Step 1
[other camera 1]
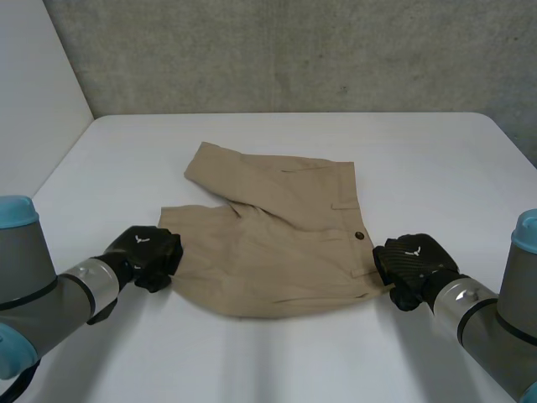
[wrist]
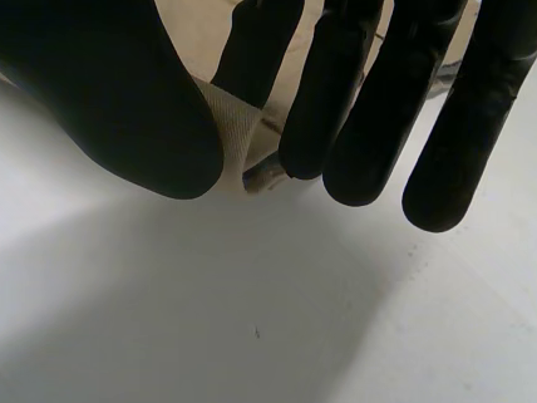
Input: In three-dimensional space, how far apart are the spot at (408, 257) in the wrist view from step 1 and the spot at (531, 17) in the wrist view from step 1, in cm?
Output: Measured point to point, the spot at (408, 257) in the wrist view from step 1 and the spot at (531, 17) in the wrist view from step 1 are 10.7 cm apart.
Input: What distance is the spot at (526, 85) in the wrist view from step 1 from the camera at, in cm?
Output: Relative to the camera, the spot at (526, 85) in the wrist view from step 1 sits at a depth of 41.9 cm.
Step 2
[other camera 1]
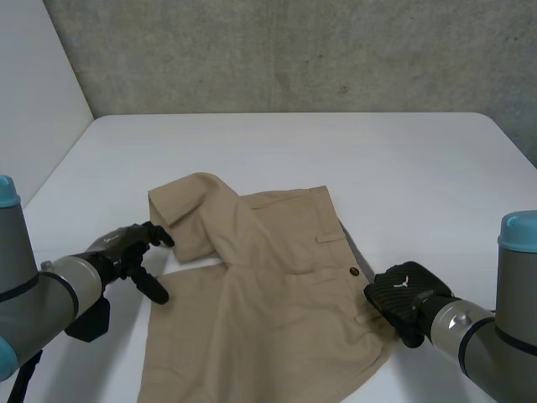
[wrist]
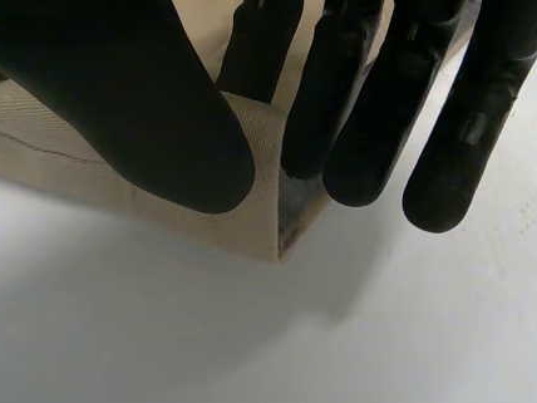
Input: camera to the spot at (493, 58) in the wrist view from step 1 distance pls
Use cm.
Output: The depth at the spot at (493, 58) in the wrist view from step 1 is 10.8 cm.
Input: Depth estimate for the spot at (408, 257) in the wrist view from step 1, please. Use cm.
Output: In camera coordinates, the spot at (408, 257) in the wrist view from step 1 has a depth of 18.9 cm.
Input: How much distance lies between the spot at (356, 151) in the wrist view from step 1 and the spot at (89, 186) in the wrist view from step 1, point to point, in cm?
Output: A string stretched from the spot at (356, 151) in the wrist view from step 1 to the spot at (89, 186) in the wrist view from step 1 would measure 8.4 cm.
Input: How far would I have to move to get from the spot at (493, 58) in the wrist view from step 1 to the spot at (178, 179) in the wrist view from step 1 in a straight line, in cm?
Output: The estimated distance from the spot at (178, 179) in the wrist view from step 1 to the spot at (493, 58) in the wrist view from step 1 is 7.4 cm.
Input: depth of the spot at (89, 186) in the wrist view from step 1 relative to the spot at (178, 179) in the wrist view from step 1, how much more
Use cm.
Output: The distance from the camera to the spot at (89, 186) in the wrist view from step 1 exceeds that to the spot at (178, 179) in the wrist view from step 1 by 6.9 cm.
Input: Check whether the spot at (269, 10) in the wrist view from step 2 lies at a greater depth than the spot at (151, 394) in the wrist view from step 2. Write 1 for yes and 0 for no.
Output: 1
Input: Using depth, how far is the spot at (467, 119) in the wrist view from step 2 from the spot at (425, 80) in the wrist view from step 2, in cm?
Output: The spot at (425, 80) in the wrist view from step 2 lies at a distance from the spot at (467, 119) in the wrist view from step 2 of about 1.7 cm.
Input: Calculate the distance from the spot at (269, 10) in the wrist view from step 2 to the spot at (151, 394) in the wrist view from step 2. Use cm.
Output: Taking depth into account, the spot at (269, 10) in the wrist view from step 2 and the spot at (151, 394) in the wrist view from step 2 are 11.1 cm apart.
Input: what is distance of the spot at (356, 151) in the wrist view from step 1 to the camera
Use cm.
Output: Relative to the camera, the spot at (356, 151) in the wrist view from step 1 sits at a depth of 12.1 cm.
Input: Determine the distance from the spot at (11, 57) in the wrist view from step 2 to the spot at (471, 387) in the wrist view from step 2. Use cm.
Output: Taking depth into account, the spot at (11, 57) in the wrist view from step 2 and the spot at (471, 387) in the wrist view from step 2 are 15.3 cm apart.
